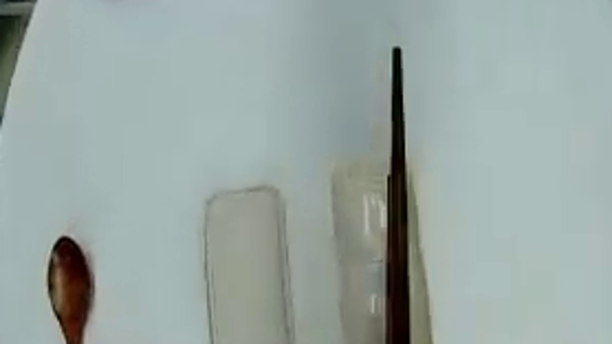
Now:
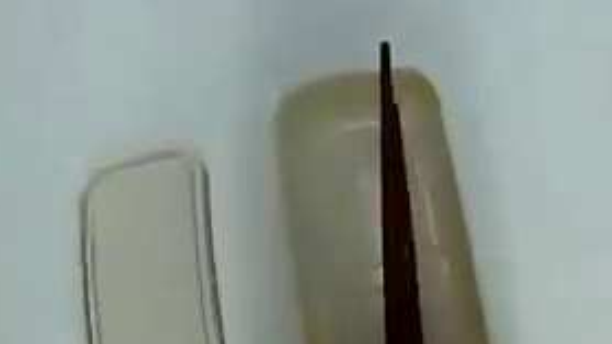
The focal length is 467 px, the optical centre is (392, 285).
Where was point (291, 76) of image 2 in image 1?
[334, 150]
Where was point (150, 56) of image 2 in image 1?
[243, 121]
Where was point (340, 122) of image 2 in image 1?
[361, 182]
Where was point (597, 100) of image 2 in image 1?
[506, 175]
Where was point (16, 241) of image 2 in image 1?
[147, 229]
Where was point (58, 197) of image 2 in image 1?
[181, 205]
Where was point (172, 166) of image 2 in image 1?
[264, 197]
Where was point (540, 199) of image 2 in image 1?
[465, 232]
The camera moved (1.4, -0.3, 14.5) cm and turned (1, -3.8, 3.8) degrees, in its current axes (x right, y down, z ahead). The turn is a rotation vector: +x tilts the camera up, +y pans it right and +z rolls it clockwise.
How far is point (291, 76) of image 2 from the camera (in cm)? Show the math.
In image 1: (334, 150)
Lens distortion: too large to triangulate
Depth ~ 16.2 cm
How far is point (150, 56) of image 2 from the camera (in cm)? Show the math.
In image 1: (243, 121)
Lens distortion: too large to triangulate
Depth ~ 16.6 cm
